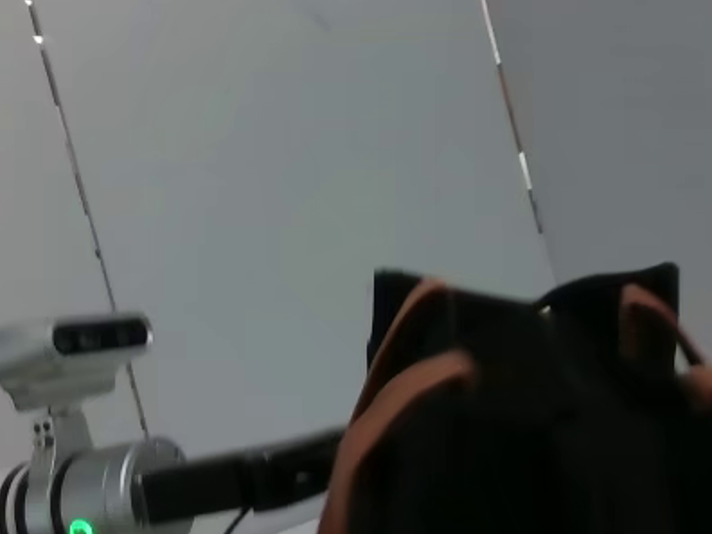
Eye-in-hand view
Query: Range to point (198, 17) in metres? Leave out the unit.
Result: 0.917
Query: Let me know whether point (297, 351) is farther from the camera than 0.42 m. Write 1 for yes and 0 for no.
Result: 1
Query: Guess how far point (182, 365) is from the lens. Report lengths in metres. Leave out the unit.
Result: 0.914
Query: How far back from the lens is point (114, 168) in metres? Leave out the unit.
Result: 0.893
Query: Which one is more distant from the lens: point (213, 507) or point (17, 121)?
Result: point (17, 121)
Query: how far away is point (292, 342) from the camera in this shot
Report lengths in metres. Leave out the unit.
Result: 0.947
